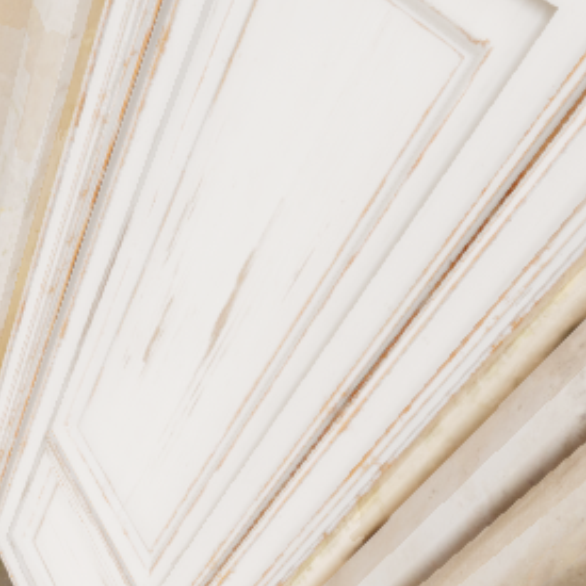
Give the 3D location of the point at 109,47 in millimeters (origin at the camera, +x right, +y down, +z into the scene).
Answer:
(-550, -732, 1979)

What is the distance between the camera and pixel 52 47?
2.09 metres

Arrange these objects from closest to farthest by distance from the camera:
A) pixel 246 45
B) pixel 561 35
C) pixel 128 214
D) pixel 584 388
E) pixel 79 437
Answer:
pixel 584 388 → pixel 561 35 → pixel 246 45 → pixel 128 214 → pixel 79 437

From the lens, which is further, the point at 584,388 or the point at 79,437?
the point at 79,437

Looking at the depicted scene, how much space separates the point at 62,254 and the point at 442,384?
157 centimetres

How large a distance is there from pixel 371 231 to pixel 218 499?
107cm

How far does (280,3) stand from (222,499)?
1428mm

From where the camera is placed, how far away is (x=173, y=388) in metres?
2.27

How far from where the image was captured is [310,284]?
5.81 feet

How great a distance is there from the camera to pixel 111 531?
2.68 m

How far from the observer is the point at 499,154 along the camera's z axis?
4.29 feet

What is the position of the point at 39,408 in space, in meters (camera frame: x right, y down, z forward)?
(-1.11, 0.49, 2.91)

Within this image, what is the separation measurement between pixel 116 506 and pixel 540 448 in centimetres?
194

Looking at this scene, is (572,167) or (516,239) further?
(516,239)

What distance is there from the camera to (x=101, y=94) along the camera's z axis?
2028mm

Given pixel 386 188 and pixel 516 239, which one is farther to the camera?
pixel 386 188

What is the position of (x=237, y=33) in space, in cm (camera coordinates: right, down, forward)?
(-15, -70, 180)

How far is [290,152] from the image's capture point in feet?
5.71

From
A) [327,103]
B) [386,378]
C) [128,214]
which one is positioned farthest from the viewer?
[128,214]

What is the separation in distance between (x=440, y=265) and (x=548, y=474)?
456 millimetres

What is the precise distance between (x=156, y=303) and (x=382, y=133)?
3.46ft

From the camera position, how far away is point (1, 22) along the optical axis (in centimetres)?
209

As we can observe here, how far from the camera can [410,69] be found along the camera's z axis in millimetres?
1466
